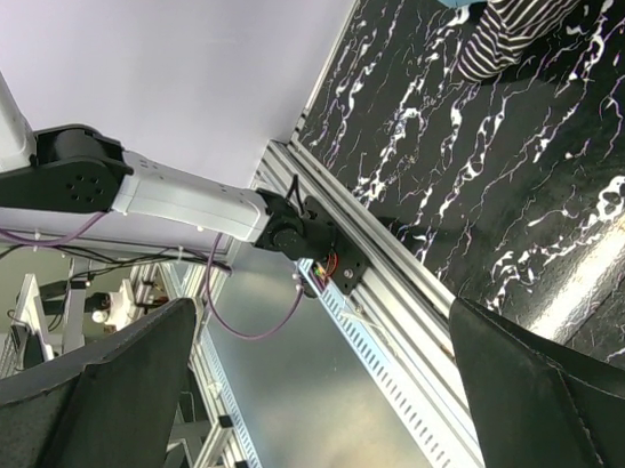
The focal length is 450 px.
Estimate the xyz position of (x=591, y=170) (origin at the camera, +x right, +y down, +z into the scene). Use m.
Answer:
(0.269, -0.061, 0.421)

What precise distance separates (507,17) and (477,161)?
0.163 metres

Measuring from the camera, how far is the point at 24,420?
6.5cm

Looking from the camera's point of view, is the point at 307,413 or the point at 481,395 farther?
the point at 307,413

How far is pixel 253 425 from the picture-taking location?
0.847 m

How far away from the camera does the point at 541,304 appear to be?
0.442 m

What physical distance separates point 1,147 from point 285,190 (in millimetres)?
505

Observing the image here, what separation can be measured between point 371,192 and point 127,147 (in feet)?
1.518

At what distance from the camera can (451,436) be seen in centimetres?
50.1

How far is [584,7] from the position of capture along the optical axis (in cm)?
44.7

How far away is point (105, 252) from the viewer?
883mm

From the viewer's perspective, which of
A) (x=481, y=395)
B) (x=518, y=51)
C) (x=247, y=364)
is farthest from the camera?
(x=247, y=364)

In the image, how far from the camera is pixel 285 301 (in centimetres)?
81.2

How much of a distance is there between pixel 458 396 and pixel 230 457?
1.919ft

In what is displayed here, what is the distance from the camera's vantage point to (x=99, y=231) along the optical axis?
87.2 centimetres

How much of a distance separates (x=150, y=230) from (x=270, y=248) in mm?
382

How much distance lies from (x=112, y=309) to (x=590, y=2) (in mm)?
1483

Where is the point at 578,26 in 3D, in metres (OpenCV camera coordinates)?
(0.273, -0.213, 0.450)

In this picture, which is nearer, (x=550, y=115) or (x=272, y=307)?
(x=550, y=115)

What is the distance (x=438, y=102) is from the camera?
588 mm

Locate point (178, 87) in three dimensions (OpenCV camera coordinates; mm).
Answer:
(-235, -258, 797)

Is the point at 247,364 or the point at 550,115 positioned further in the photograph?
the point at 247,364

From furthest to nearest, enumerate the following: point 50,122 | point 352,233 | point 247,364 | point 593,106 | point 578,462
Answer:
point 247,364 → point 50,122 → point 352,233 → point 593,106 → point 578,462
